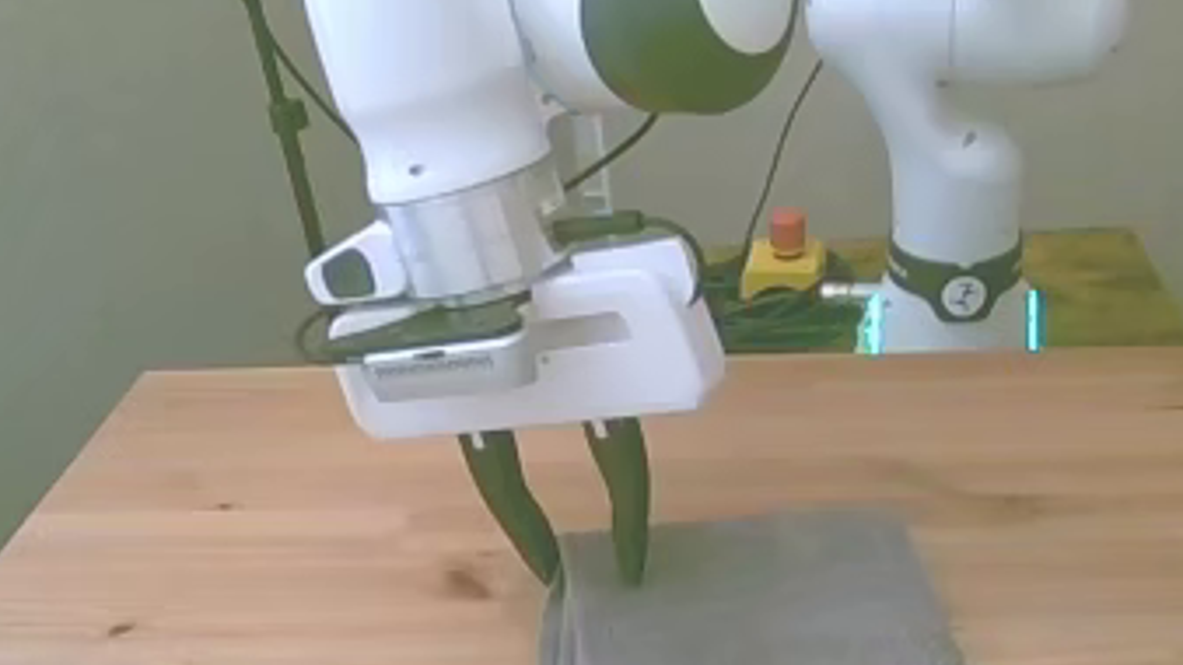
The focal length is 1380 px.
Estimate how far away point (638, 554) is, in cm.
71.5
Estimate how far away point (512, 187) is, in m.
0.616
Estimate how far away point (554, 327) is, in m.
0.651
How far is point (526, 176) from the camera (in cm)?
62.0
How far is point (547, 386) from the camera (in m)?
0.666
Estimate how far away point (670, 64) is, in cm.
58.2
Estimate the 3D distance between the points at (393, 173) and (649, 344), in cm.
13.6
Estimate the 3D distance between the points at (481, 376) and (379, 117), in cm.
13.7
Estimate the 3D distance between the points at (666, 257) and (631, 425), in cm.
9.9
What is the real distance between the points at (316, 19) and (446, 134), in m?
0.072
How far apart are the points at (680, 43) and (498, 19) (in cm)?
8.8
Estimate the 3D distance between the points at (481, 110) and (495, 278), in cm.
7.4
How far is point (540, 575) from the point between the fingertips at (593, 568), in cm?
2.8
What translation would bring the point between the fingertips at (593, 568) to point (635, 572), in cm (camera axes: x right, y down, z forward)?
2.4, 0.0, -2.3
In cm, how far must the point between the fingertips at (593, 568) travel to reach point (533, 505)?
4.6
